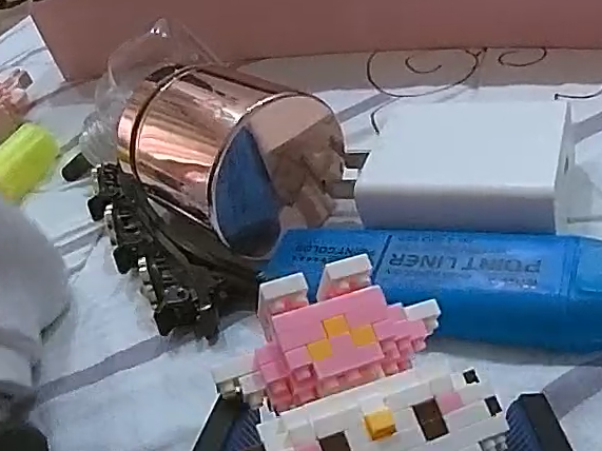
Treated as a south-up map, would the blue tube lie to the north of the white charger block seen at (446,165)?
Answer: Yes.
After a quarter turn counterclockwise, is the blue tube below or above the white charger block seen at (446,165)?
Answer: Above.
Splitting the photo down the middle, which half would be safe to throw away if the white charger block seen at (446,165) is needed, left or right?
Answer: Left.
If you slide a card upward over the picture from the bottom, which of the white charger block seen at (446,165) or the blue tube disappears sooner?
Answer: The blue tube.
